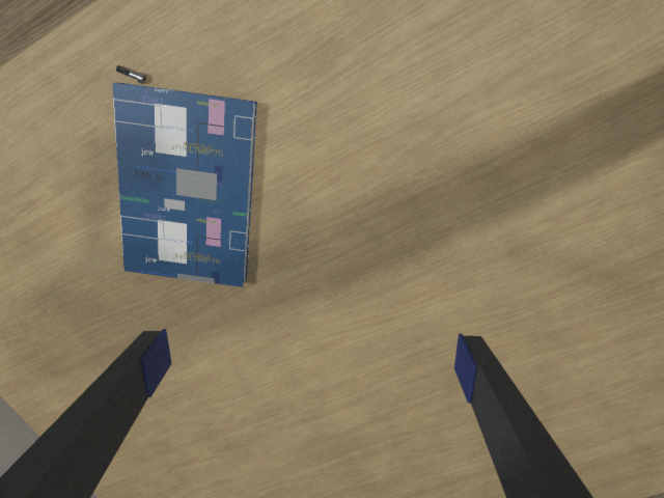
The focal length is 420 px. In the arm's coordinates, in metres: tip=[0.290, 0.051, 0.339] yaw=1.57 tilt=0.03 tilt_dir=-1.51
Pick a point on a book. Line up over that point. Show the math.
Book: at (185, 183)
Spot straight below the gripper: (339, 182)
Error right in the picture ≈ -0.147 m
Error up in the picture ≈ 0.001 m
Picture right, in the arm's axes = (cos(yaw), sin(yaw)) = (cos(1.57), sin(1.57)) = (0.001, 1.000)
Picture up, in the arm's axes = (-sin(yaw), cos(yaw)) = (-1.000, 0.001)
Move = error right × picture right + error up × picture up = -0.147 × (0.001, 1.000) + 0.001 × (-1.000, 0.001) = (-0.001, -0.147) m
New position = tip + move = (0.290, 0.051) + (-0.001, -0.147) = (0.289, -0.096) m
Distance to move = √((-0.001)² + (-0.147)²) = 0.147 m
Lined up before moving (within 0.02 m)? 0.147 ≥ 0.02, so no
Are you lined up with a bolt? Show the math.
Bolt: at (132, 74)
Spot straight below the gripper: (339, 182)
Error right in the picture ≈ -0.186 m
Error up in the picture ≈ 0.097 m
Picture right, in the arm's axes = (cos(yaw), sin(yaw)) = (cos(1.57), sin(1.57)) = (0.001, 1.000)
Picture up, in the arm's axes = (-sin(yaw), cos(yaw)) = (-1.000, 0.001)
Move = error right × picture right + error up × picture up = -0.186 × (0.001, 1.000) + 0.097 × (-1.000, 0.001) = (-0.097, -0.186) m
New position = tip + move = (0.290, 0.051) + (-0.097, -0.186) = (0.193, -0.135) m
Distance to move = √((-0.097)² + (-0.186)²) = 0.210 m
Lined up (within 0.02 m)? 0.210 ≥ 0.02, so no
